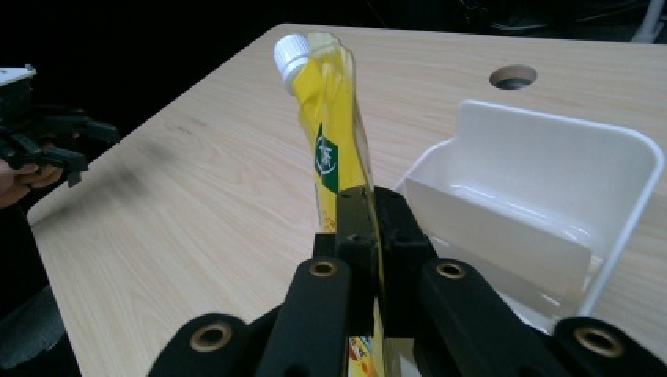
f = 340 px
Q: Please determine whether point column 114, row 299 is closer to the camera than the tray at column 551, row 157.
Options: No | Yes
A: No
